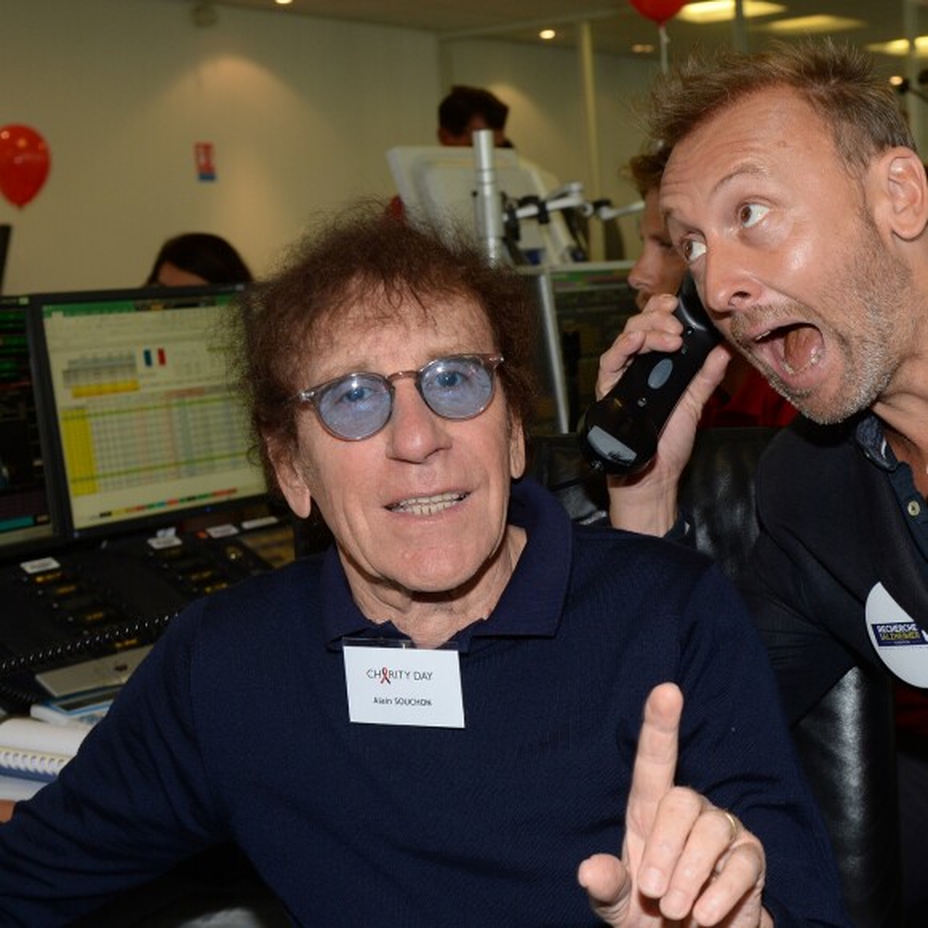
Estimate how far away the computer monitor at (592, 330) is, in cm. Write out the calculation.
Opposite edges: (558, 267), (574, 430)
True size ≈ 38.8 cm
Size in the image = √((574 − 558)² + (430 − 267)²) = 164 px
Focal length ≈ 1310 px
Depth = focal length × true size / size in the image = 1310 × 38.8 / 164 = 309.9 cm
